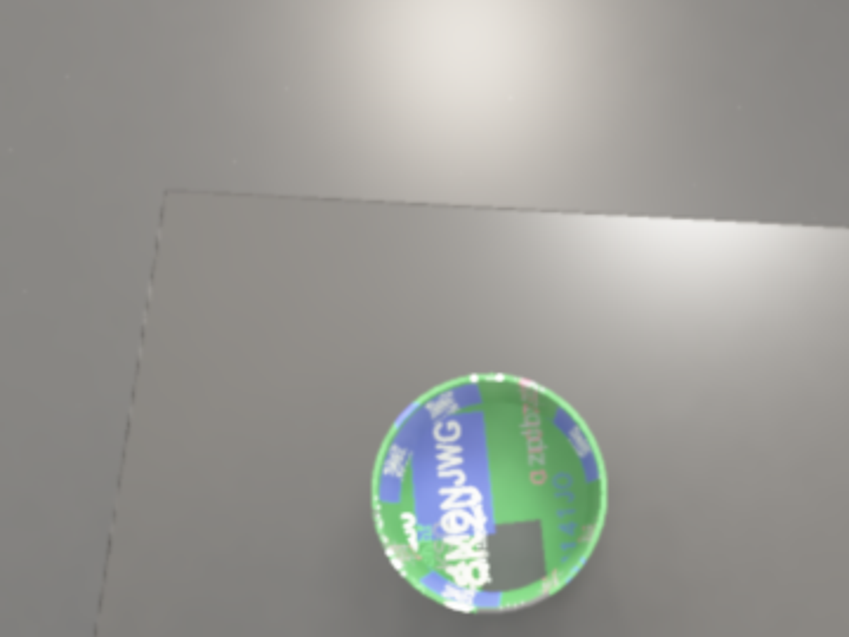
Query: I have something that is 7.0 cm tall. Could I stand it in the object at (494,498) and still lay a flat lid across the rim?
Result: no
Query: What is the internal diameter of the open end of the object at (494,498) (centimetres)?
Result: 10.4 cm
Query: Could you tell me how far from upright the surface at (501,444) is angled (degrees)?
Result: 90 deg
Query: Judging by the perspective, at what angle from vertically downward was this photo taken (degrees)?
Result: 15 deg
